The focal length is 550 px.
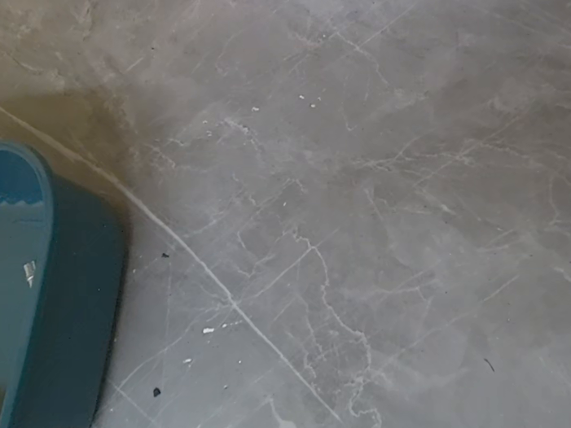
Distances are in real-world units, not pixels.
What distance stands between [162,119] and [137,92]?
0.030 metres

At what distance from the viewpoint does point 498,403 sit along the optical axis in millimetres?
231

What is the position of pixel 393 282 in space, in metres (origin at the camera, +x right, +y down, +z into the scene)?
(0.053, 0.029, 0.261)

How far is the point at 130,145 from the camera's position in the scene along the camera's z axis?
0.351 metres

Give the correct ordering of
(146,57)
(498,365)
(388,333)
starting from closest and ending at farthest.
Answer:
(498,365), (388,333), (146,57)

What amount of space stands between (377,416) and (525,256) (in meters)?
0.093

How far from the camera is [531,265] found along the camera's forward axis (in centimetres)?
23.6

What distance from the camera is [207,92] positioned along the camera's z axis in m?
0.335

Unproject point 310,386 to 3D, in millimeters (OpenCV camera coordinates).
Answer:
(14, 74, 268)

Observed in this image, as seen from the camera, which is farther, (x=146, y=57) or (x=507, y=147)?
(x=146, y=57)

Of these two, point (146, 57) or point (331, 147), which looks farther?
point (146, 57)

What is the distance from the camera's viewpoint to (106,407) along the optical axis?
314 mm

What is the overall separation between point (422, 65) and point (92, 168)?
214mm

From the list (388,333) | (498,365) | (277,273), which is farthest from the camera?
(277,273)

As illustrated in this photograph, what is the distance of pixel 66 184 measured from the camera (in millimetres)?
288

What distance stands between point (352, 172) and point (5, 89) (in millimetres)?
282

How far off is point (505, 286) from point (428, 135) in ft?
0.252

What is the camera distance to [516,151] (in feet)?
0.816

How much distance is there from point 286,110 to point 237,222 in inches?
2.52

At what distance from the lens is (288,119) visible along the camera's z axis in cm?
30.6

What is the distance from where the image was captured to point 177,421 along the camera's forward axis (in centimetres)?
29.4

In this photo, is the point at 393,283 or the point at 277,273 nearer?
the point at 393,283

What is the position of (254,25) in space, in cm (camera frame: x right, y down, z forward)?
(-1.7, -10.9, 33.2)
